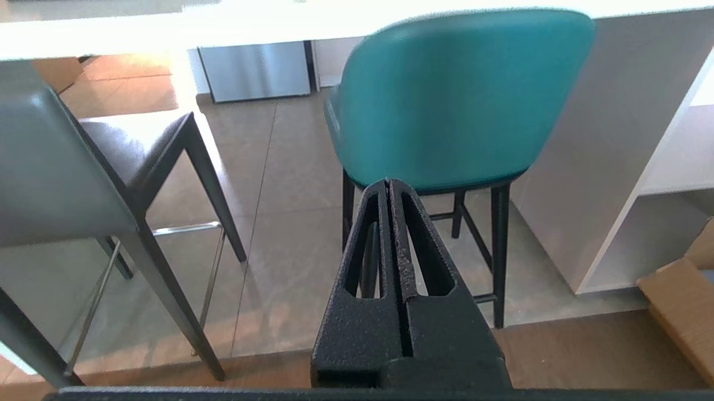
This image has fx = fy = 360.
Prompt: please estimate depth for point <541, 204>
a) 1.1 m
b) 2.2 m
Response: a

Prompt: how far between point <541, 204> and point <92, 152>
a) 0.7 m
b) 1.1 m
Response: b

Prompt: What's the depth of point <232, 97> in this frame?
a) 1.2 m
b) 4.2 m
c) 8.0 m
d) 2.2 m
Response: d

Prompt: closest to cam between point <498, 223> and point <92, 152>?
a) point <92, 152>
b) point <498, 223>
Response: a

Prompt: Which has the larger distance to the camera, point <159, 64> or point <158, 99>?
a) point <159, 64>
b) point <158, 99>
Response: a

Prompt: Determine the distance from point <158, 99> to point <279, 135>.
a) 0.5 m
b) 1.0 m
Response: b

